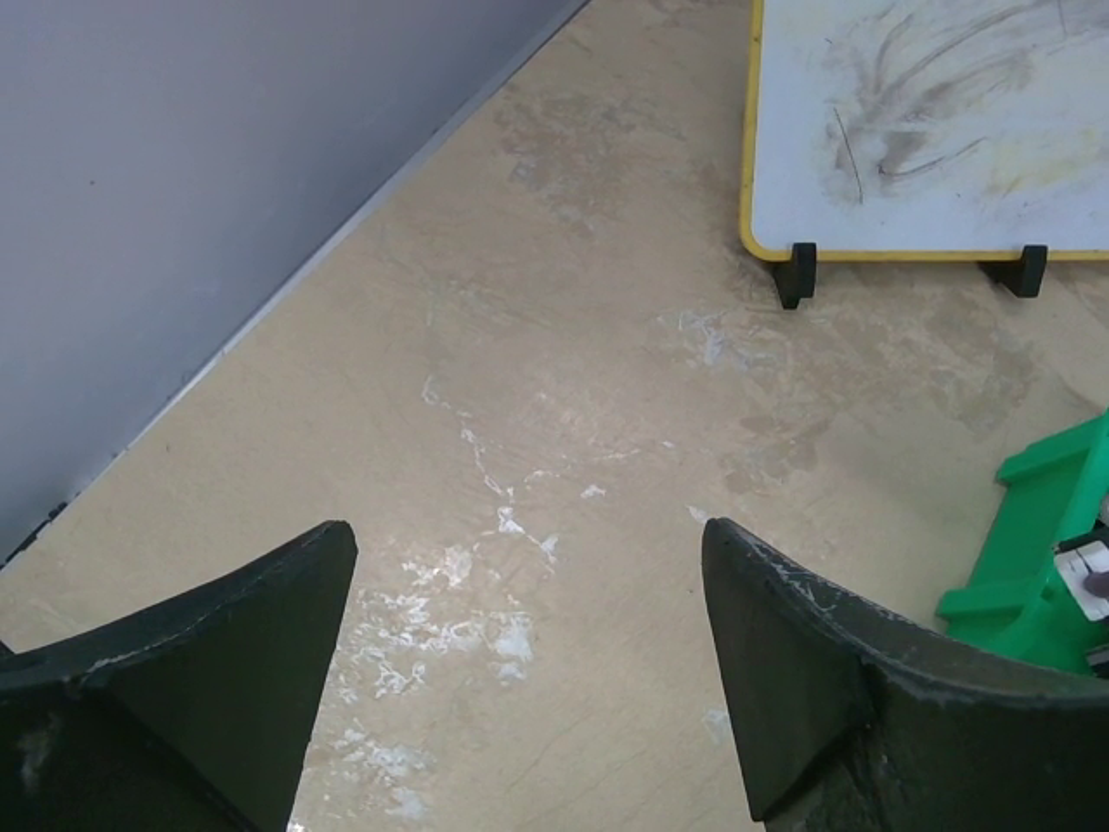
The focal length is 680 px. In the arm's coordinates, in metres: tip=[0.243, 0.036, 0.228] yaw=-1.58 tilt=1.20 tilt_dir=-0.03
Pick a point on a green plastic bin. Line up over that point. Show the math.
Green plastic bin: pixel (1014, 611)
Going straight down, the gripper lands at: (521, 621)
Error right in the picture ≈ 0.221 m
Error up in the picture ≈ -0.002 m
Picture right, in the arm's axes = (cos(yaw), sin(yaw)) = (cos(-1.58), sin(-1.58)) = (-0.009, -1.000)
Picture up, in the arm's axes = (-sin(yaw), cos(yaw)) = (1.000, -0.009)
Move = error right × picture right + error up × picture up = 0.221 × (-0.009, -1.000) + (-0.002) × (1.000, -0.009) = (-0.004, -0.221) m
Goal = tip + move = (0.243, 0.036) + (-0.004, -0.221) = (0.239, -0.185) m
Distance to move = √((-0.004)² + (-0.221)²) = 0.221 m
Lined up to begin with (within 0.02 m)? 0.221 ≥ 0.02, so no
